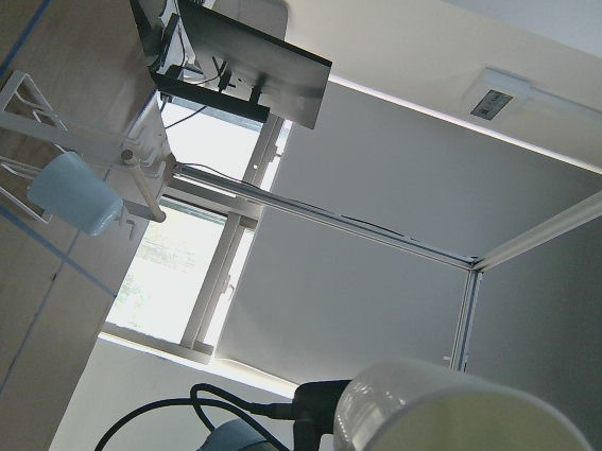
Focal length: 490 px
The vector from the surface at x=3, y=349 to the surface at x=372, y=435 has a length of 0.74 m.
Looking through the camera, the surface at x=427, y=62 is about 2.53 m away.
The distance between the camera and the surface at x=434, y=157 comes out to 2.84 m.
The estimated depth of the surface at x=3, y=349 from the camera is 0.79 m.
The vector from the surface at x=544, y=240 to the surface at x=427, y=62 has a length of 1.68 m.
